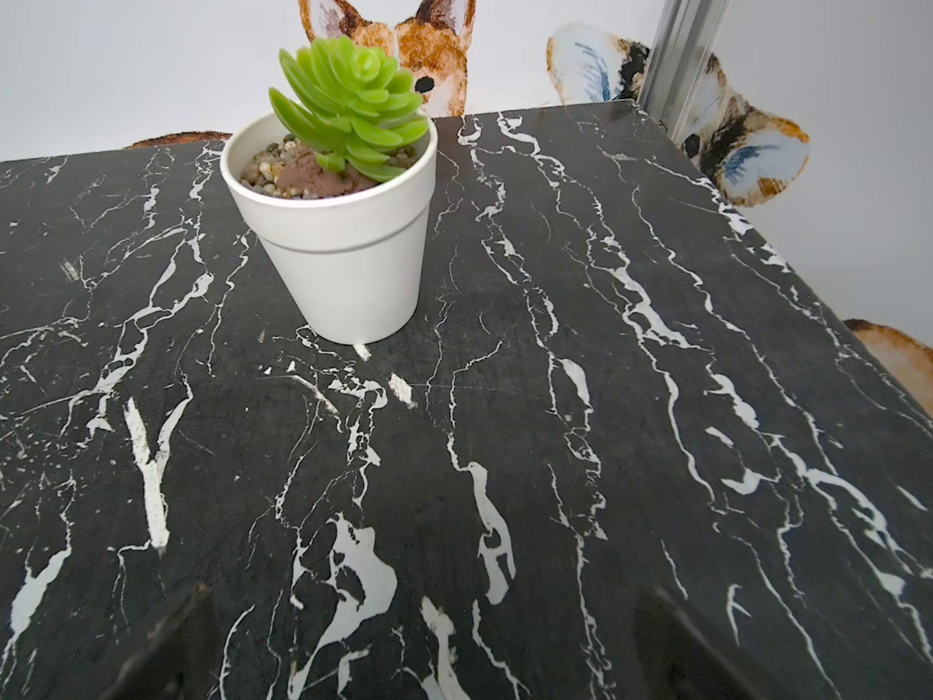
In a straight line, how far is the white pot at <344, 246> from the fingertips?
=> About 0.125 m.
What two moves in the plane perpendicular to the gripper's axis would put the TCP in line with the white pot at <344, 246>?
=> 0.035 m left, 0.047 m up.
